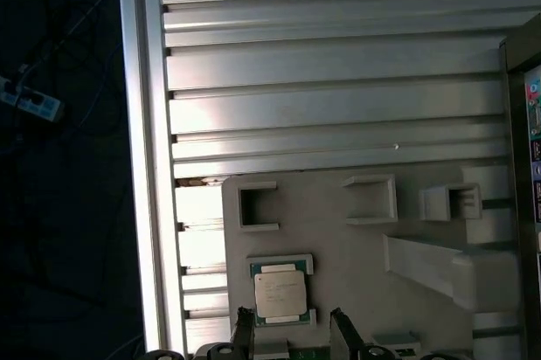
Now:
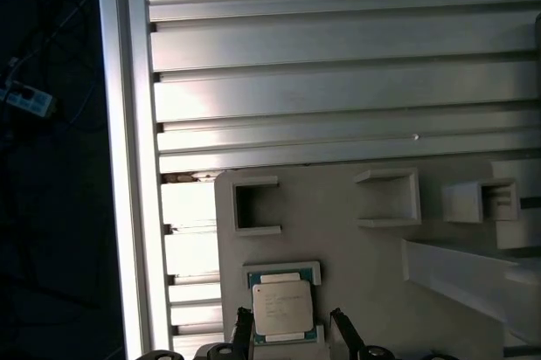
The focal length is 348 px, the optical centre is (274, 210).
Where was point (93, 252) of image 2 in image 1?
[100, 252]
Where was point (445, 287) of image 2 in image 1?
[416, 274]
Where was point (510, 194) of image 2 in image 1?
[474, 196]
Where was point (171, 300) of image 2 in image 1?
[184, 288]
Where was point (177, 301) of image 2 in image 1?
[189, 289]
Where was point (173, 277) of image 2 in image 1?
[185, 268]
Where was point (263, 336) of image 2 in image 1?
[264, 318]
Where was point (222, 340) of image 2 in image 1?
[228, 323]
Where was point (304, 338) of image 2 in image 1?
[299, 320]
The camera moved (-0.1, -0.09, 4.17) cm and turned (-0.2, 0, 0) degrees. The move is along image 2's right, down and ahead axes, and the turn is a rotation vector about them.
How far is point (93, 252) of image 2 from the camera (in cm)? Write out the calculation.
Match in image 1: (100, 252)
Lens distortion: small
Without the rotation = (100, 252) rotated by (0.2, 0, 0) degrees = (100, 251)
Shift in x = 100 - 93 = 7 px, too small to triangulate
Depth by eye ≈ 109.4 cm
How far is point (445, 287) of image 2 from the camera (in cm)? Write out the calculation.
Match in image 1: (416, 274)
Lens distortion: small
Without the rotation = (416, 274) rotated by (0.2, 0, 0) degrees = (416, 273)
Shift in x = 416 - 445 = -29 px
Pixels from centre = 416 - 274 = 142 px
Depth = (focal length · move right - pixels from centre · move ahead) / shift = (348 · (-0.1) - 142 · 4.17) / (-29) = (-34.8 - 592.14) / (-29) = -626.94 / (-29) = 21.6 cm
